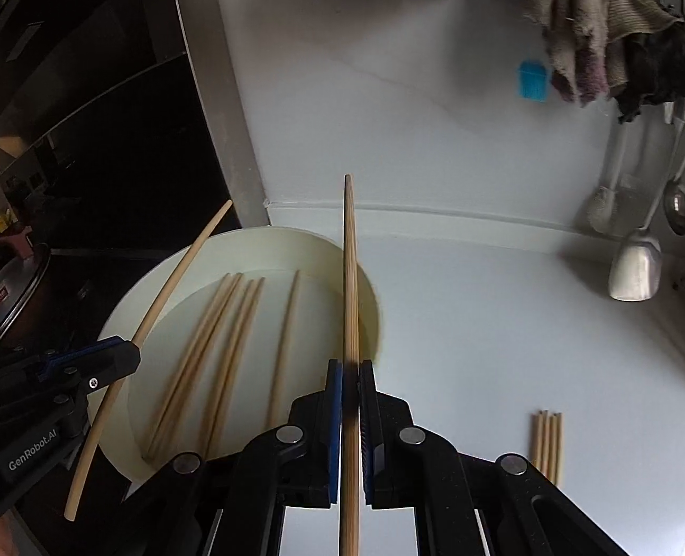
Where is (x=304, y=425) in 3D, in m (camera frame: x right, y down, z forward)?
(-0.011, 0.041, 0.084)

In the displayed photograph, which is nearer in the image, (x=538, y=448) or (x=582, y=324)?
(x=538, y=448)

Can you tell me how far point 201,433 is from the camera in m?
0.242

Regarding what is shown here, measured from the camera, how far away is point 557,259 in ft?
1.252

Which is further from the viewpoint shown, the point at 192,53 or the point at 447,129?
the point at 447,129

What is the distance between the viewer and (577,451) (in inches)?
8.07

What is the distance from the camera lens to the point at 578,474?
0.188 metres

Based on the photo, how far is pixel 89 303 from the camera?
363mm

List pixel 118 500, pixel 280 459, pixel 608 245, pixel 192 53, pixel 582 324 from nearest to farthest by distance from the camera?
1. pixel 280 459
2. pixel 118 500
3. pixel 192 53
4. pixel 582 324
5. pixel 608 245

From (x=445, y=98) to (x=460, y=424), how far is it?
33.9cm

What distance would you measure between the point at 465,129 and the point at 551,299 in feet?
0.747

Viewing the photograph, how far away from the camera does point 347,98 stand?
34.6 centimetres

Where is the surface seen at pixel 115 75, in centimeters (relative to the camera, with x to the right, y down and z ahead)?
(-29.3, -26.7, 28.1)

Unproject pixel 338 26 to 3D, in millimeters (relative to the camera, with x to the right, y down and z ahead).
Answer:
(-6, -283, 285)

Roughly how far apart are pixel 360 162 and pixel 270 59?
0.180m

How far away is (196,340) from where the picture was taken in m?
0.318

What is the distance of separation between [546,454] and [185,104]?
0.507m

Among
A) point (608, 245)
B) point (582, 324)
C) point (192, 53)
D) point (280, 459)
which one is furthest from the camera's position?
point (608, 245)

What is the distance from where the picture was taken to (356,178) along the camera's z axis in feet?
1.381

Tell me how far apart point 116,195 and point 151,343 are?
28.4 cm

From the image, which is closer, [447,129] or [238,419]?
[238,419]

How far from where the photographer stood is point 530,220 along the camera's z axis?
0.383m

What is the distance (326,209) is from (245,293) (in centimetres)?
17.2
